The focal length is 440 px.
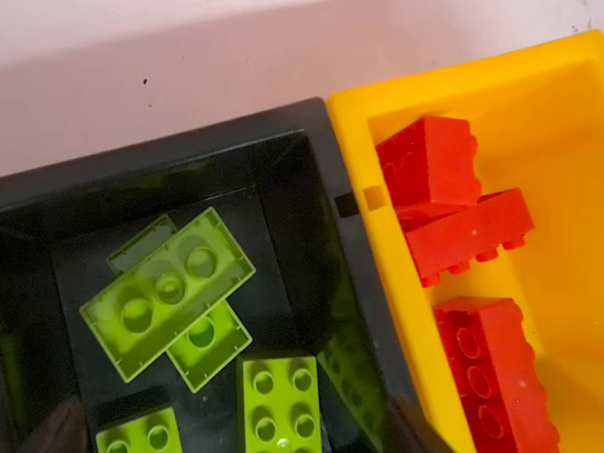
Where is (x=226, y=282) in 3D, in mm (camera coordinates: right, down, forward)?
(-32, 21, 180)

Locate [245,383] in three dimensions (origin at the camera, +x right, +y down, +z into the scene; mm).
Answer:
(-25, 59, 183)

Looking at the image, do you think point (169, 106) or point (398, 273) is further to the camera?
point (169, 106)

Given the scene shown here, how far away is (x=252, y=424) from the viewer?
0.182 meters

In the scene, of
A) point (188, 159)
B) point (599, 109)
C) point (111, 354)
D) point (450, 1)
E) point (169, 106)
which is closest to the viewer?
point (188, 159)

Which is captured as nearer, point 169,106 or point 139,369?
point 139,369

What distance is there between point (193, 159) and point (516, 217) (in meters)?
0.155

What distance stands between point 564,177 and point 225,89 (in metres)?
0.158

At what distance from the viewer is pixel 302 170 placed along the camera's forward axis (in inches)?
5.97

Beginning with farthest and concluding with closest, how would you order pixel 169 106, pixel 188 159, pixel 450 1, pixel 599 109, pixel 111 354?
pixel 450 1
pixel 169 106
pixel 599 109
pixel 111 354
pixel 188 159

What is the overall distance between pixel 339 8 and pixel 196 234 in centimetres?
15.0

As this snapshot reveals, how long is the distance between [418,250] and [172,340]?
10.8 centimetres

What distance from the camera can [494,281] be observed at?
9.64 inches

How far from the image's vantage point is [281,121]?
5.43 inches

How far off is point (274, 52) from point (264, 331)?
0.438 feet

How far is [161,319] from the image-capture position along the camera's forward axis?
0.171 metres

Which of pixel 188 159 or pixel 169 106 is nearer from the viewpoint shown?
pixel 188 159

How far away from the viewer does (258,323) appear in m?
0.206

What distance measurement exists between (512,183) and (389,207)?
11.6 cm

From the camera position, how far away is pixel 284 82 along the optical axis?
227 mm

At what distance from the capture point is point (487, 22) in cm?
27.2

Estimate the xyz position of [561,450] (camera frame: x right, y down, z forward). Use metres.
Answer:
(0.109, 0.089, 0.220)

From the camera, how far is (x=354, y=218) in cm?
14.3
